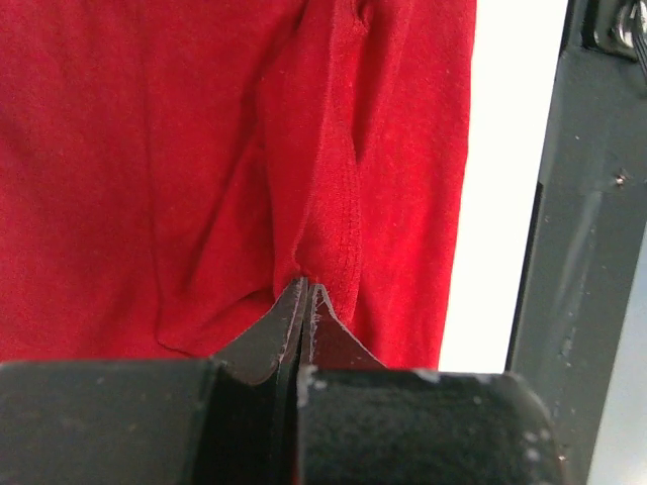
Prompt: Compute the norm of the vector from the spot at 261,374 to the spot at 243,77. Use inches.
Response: approx. 5.3 inches

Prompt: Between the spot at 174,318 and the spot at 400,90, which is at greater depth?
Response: the spot at 400,90

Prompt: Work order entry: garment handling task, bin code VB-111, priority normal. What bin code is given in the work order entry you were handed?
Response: Bin code VB-111

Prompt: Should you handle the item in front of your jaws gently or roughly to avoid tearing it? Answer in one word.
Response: Gently

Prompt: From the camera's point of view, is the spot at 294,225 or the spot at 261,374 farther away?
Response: the spot at 294,225

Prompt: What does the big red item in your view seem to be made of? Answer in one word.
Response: Fabric

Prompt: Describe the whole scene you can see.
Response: A large piece of red material with visible seams and folds fills much of the view, with dark gripper jaws at the bottom meeting at one of its folds. To the right are a bright white area and a dark, scuffed bar with a fitting near its top.

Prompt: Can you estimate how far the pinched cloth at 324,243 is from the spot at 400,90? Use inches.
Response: approx. 3.6 inches

